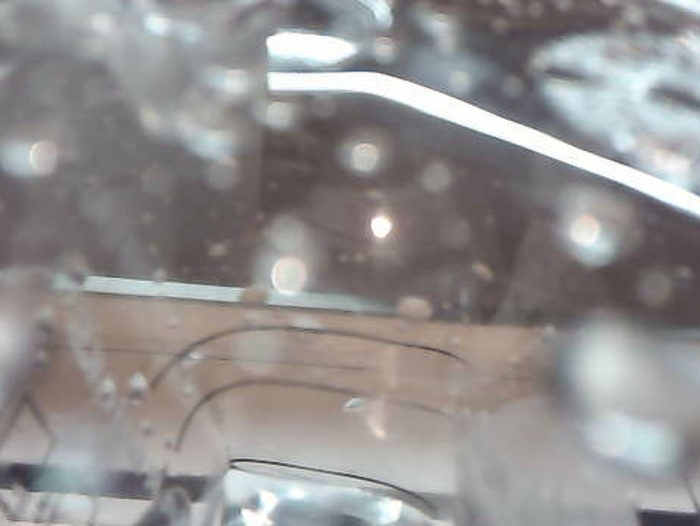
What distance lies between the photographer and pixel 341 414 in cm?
36.7

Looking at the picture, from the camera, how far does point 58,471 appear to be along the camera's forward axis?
0.331 metres

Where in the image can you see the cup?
(376,180)

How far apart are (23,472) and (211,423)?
0.283 feet

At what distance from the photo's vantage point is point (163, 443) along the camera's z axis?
0.347 meters

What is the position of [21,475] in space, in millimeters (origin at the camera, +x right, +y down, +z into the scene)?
(-151, 98, 327)

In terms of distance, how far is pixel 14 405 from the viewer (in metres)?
0.364

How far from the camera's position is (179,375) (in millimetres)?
386

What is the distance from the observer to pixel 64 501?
317mm

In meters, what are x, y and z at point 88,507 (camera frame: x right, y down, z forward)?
(-0.116, 0.109, 0.315)

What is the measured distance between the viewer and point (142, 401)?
0.370m

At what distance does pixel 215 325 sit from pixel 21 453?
0.124m

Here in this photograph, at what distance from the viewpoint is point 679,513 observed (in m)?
0.321

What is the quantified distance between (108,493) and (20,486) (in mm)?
40
